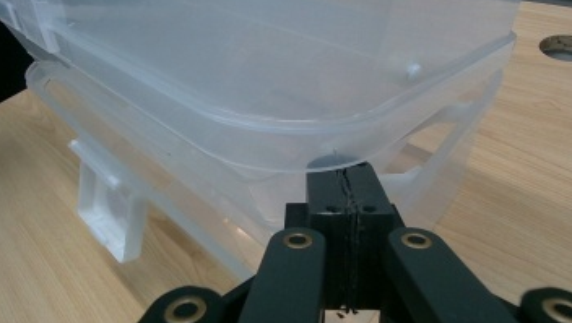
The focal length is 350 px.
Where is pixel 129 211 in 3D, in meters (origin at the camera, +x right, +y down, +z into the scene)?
(-0.088, 0.029, 0.205)

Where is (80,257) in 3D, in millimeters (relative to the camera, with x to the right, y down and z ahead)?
(-163, 76, 289)

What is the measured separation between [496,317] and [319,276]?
28 millimetres

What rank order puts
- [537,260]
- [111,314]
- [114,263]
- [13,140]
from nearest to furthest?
[537,260] → [111,314] → [114,263] → [13,140]

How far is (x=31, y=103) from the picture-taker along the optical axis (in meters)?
0.479

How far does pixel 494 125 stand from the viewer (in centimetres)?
29.2

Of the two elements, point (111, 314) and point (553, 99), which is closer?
point (111, 314)

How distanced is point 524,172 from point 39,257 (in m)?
0.388

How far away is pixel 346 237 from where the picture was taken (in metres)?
0.083

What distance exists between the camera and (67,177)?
0.360m

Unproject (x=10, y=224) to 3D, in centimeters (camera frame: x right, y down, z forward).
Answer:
(-24.7, 5.7, 33.2)

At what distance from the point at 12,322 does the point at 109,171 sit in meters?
0.153

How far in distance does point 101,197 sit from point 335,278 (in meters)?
0.204

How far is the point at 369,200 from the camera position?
0.086m

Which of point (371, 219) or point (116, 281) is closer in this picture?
point (371, 219)

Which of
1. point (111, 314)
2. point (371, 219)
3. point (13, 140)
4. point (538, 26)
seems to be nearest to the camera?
point (371, 219)

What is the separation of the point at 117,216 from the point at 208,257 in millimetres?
73

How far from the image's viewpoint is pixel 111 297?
10.18 inches

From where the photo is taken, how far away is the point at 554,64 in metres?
0.328

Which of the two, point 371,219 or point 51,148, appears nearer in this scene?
point 371,219

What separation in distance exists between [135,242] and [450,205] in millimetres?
213

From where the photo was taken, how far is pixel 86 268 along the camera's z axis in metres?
0.280

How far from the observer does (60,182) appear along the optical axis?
14.04 inches
